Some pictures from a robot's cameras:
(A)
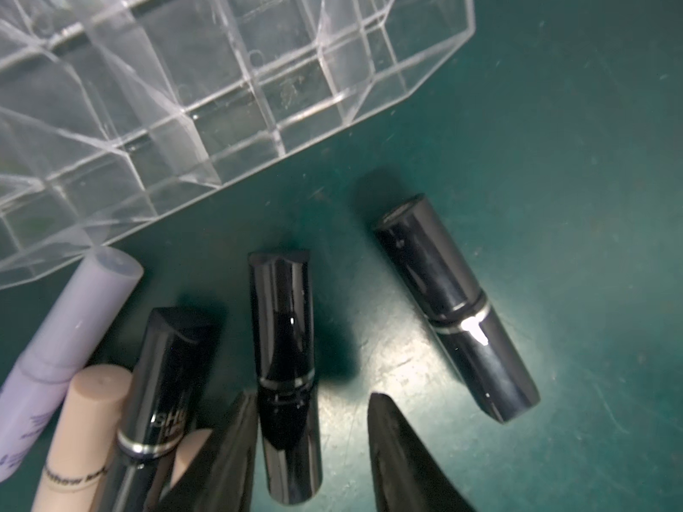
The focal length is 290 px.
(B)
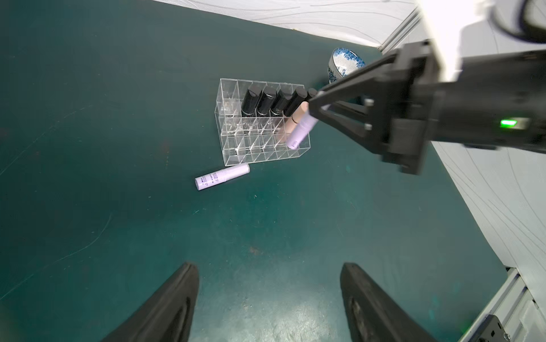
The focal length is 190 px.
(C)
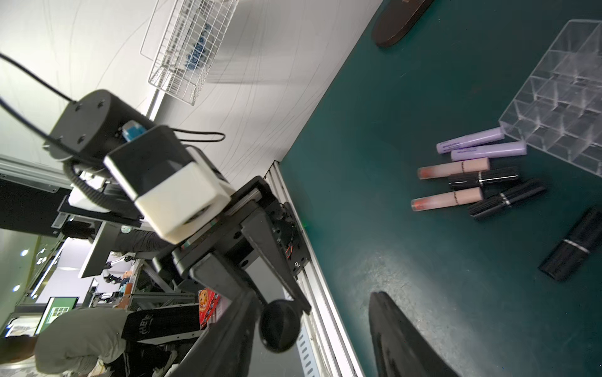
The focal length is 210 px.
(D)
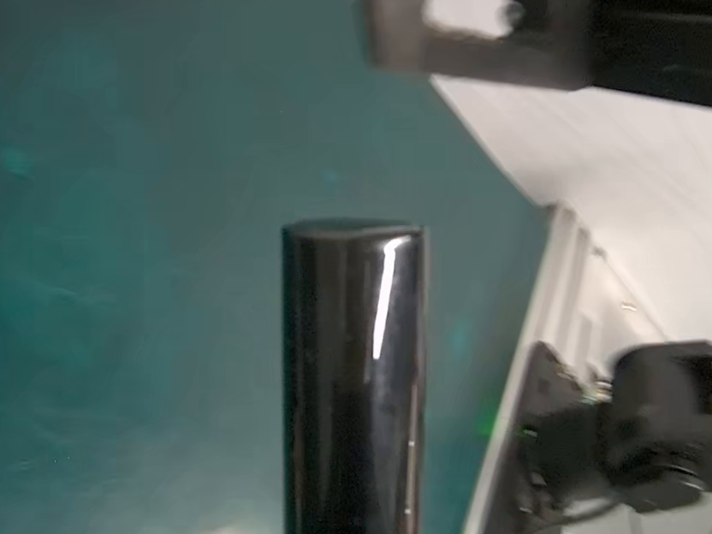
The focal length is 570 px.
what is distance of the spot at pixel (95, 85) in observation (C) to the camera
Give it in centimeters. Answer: 50.2
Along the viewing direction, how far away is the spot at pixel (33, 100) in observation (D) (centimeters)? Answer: 29.8
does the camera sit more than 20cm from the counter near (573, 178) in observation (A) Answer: no
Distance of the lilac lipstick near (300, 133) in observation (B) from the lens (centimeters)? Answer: 25.3
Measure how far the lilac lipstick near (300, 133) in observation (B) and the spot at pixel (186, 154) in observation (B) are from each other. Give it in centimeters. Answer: 16.6
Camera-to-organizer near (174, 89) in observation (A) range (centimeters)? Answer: 8.7
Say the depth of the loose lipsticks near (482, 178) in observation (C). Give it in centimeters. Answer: 28.8
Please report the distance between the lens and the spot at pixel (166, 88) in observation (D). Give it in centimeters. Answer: 35.7
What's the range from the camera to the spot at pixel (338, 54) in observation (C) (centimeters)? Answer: 64.9
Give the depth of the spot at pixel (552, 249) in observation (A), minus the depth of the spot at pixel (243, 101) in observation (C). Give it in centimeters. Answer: -52.0
